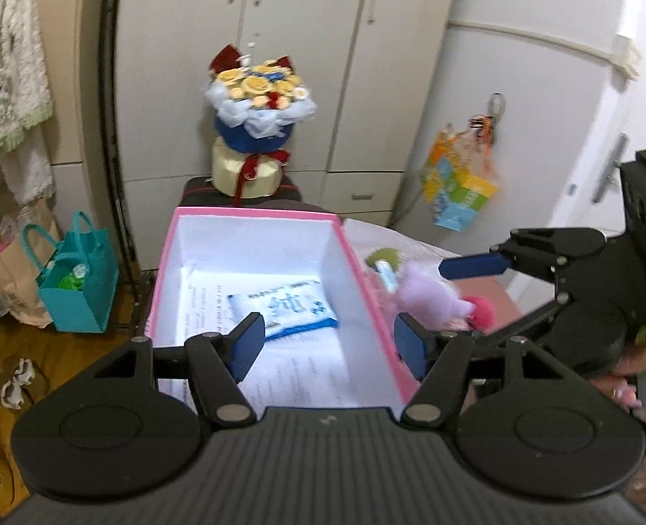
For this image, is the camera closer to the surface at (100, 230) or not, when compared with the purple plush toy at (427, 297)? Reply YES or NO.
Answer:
NO
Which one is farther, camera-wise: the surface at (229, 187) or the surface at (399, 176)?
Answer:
surface at (399, 176)
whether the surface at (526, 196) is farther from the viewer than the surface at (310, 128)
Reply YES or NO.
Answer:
NO
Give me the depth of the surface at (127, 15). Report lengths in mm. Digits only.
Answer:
543
